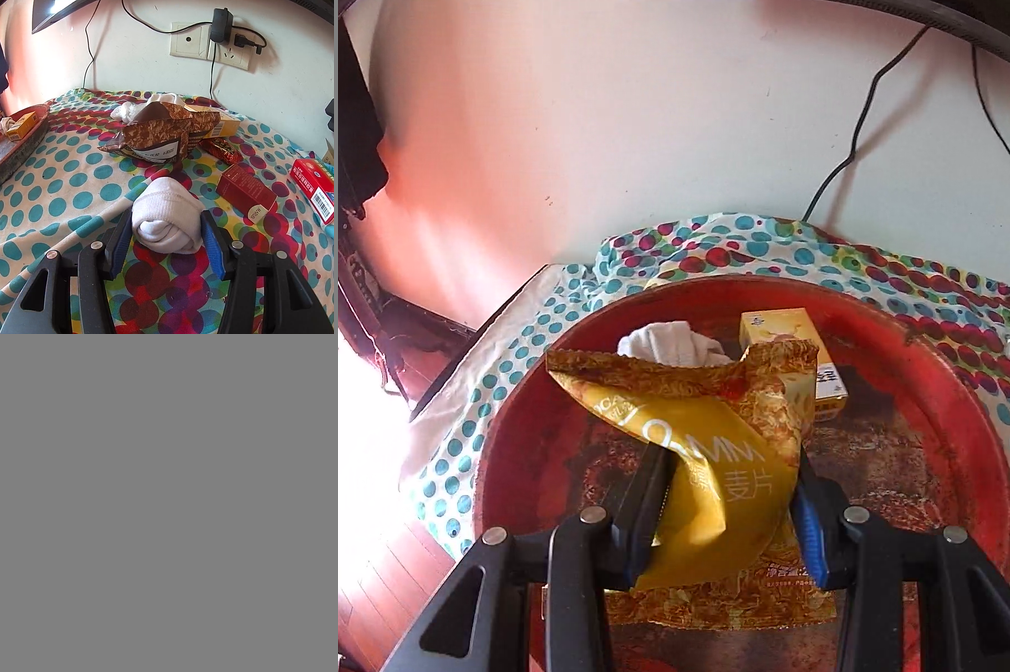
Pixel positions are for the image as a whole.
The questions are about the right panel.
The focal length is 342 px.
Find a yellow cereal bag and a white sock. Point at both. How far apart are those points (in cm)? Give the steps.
Yellow cereal bag: pixel (708, 445), depth ≈ 9.0 cm
White sock: pixel (669, 345), depth ≈ 20.6 cm
Difference in the image plane ≈ 4.3 cm
Depth difference = 20.6 − 9.0 = 11.6 cm
Straight-line distance = √(difference in the image plane² + depth difference²) = √(4.3² + 11.6²) = 12.4 cm
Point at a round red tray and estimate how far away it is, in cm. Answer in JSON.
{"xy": [974, 419], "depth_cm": 19.1}
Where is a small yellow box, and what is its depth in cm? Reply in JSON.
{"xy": [785, 329], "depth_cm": 24.0}
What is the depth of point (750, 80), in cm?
29.9
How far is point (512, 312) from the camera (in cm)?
50.1
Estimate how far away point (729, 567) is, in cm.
9.0
